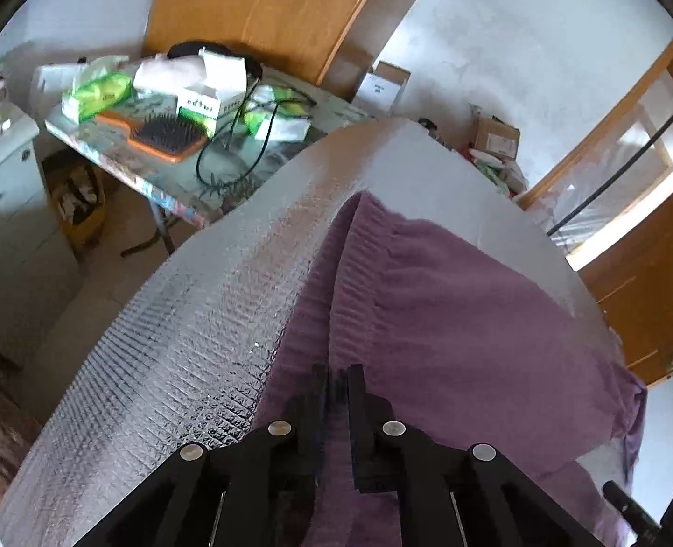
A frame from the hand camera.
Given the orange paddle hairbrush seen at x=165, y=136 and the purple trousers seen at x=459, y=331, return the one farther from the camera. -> orange paddle hairbrush
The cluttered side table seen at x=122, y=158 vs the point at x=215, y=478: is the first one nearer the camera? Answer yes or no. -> no
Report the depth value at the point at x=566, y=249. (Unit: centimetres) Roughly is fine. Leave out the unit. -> 151
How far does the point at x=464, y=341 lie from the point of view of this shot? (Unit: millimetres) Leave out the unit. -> 171
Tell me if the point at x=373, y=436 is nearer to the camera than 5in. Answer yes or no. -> yes
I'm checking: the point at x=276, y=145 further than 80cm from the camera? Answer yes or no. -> no
